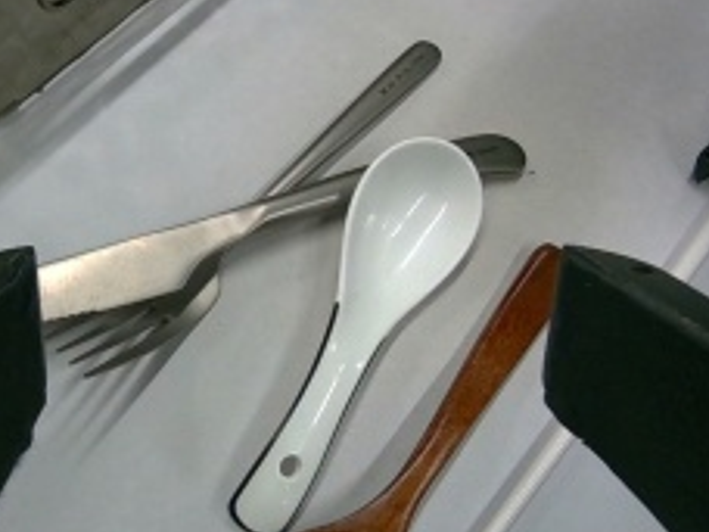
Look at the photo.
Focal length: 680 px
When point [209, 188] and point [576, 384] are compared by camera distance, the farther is point [209, 188].
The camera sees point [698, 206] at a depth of 11 inches.
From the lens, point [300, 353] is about 8 inches away.
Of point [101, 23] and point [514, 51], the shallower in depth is point [101, 23].
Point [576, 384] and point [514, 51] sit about 9 inches from each other.
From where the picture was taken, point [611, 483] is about 9 inches away.
